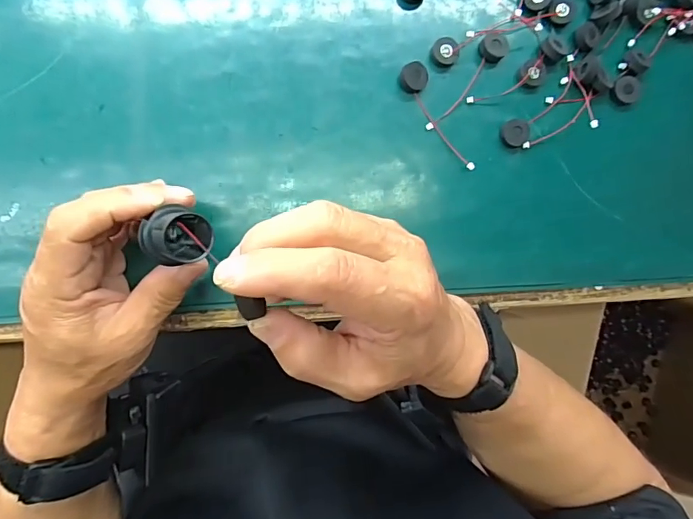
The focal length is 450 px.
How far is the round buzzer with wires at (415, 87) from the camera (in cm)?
34.2
